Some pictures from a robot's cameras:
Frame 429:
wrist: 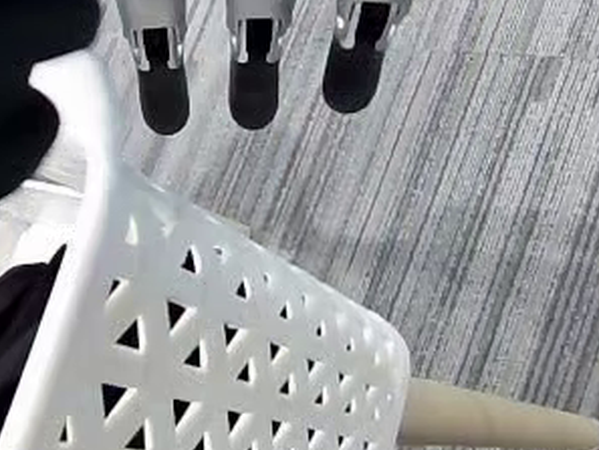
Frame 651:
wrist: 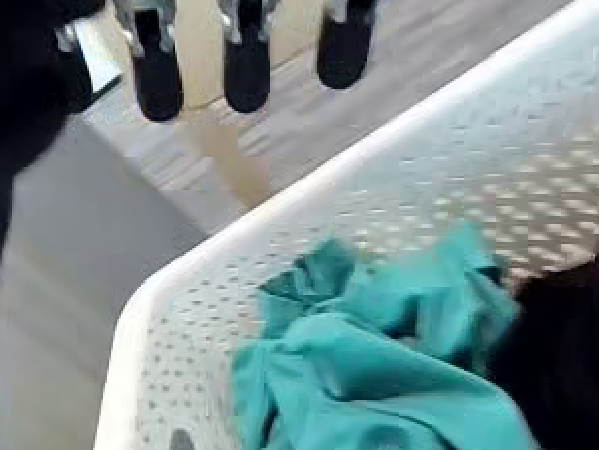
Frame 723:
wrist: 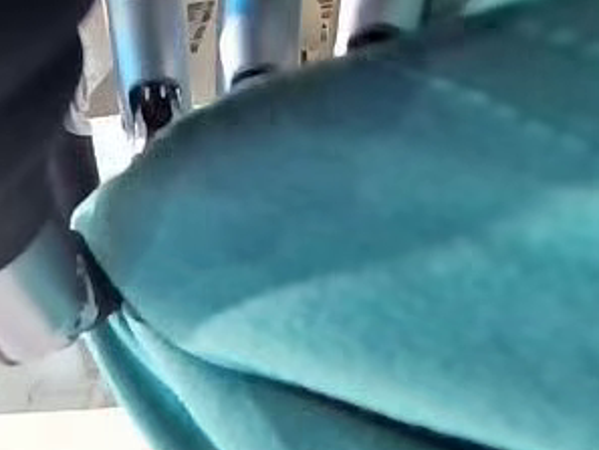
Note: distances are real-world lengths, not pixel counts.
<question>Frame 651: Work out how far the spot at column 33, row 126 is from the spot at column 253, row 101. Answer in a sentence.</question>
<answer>I get 12.9 cm.</answer>
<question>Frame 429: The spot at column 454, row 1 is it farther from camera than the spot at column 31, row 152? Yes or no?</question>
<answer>Yes.</answer>
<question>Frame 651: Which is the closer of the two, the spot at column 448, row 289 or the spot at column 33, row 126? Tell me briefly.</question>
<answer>The spot at column 33, row 126, I think.</answer>
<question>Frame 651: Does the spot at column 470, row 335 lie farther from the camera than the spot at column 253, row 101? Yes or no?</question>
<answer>Yes.</answer>
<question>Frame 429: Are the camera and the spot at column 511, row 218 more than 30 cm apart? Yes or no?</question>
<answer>Yes.</answer>
